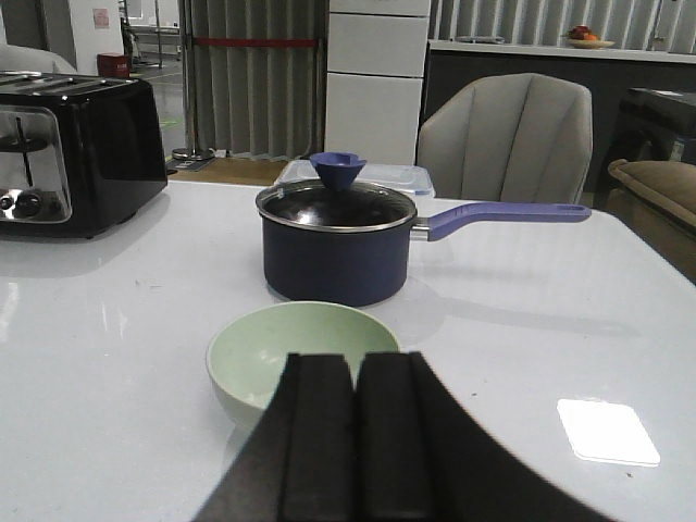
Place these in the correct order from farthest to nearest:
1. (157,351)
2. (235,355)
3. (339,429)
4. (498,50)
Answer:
(498,50) > (157,351) > (235,355) > (339,429)

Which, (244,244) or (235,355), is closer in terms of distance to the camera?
(235,355)

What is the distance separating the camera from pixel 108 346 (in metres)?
0.47

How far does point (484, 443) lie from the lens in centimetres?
8.3

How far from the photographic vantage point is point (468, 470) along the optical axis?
77 millimetres

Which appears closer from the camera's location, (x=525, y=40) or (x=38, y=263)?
(x=38, y=263)

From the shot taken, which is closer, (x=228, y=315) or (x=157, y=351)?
(x=157, y=351)

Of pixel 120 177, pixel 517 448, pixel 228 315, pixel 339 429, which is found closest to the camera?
pixel 339 429

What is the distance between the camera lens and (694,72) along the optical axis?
3034 mm

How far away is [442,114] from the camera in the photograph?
5.131ft

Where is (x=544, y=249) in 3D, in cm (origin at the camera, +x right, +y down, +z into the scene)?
(27.2, 0.2, 73.3)

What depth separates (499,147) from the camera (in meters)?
1.57

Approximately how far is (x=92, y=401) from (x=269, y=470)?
1.232 feet

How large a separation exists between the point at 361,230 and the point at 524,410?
0.694 feet

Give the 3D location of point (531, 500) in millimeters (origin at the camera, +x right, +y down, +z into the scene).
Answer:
(24, 33, 71)

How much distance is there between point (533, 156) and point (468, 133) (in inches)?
7.88

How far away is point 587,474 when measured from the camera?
0.36 m

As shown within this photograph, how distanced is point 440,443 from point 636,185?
5.522 feet

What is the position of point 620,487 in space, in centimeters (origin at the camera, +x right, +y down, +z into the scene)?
(17.8, 15.4, 34.8)

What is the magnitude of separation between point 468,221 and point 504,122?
109.4 centimetres

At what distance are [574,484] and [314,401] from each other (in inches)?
12.66

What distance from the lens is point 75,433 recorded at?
37.0 centimetres

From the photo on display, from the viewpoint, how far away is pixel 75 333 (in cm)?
48.4
